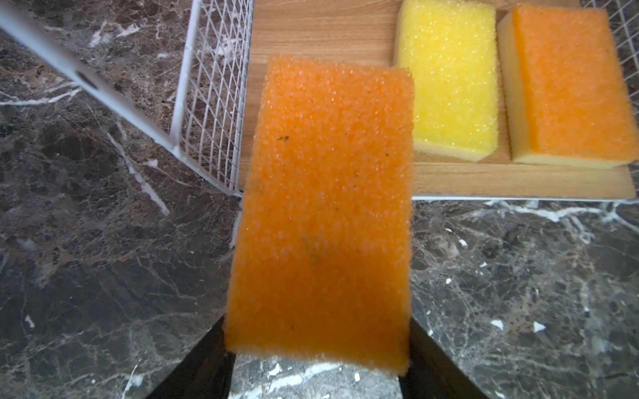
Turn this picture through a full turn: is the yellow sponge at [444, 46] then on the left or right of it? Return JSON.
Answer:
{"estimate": "right"}
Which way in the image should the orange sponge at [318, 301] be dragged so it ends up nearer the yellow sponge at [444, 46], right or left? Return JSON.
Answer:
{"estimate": "right"}
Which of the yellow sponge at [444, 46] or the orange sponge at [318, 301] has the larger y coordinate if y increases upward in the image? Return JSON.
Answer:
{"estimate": "the yellow sponge"}
